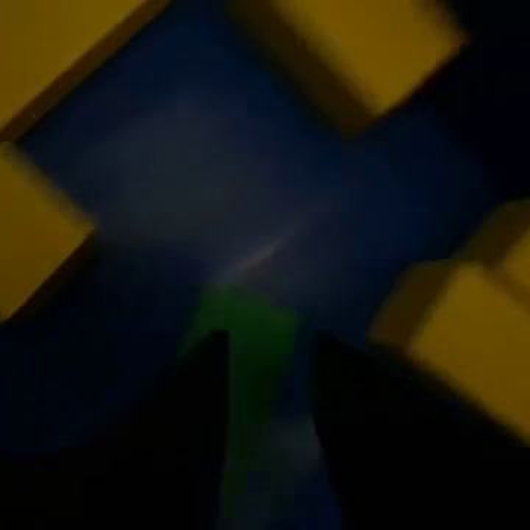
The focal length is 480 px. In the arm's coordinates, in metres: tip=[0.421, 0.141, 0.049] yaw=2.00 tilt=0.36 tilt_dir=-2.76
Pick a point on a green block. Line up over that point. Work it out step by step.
Green block: pixel (246, 342)
Spot straight below the gripper: (259, 334)
Error right in the image ≈ -0.004 m
Error up in the image ≈ -0.001 m
Image right, in the arm's axes = (cos(yaw), sin(yaw)) = (cos(2.00), sin(2.00)) = (-0.416, 0.909)
Image up, in the arm's axes = (-sin(yaw), cos(yaw)) = (-0.909, -0.416)
Move = error right × image right + error up × image up = -0.004 × (-0.416, 0.909) + (-0.001) × (-0.909, -0.416) = (0.003, -0.003) m
New position = tip + move = (0.421, 0.141) + (0.003, -0.003) = (0.424, 0.138) m
Length of the move = √(0.003² + (-0.003)²) = 0.004 m
Already lined up (within 0.02 m)? 0.004 < 0.02, so yes
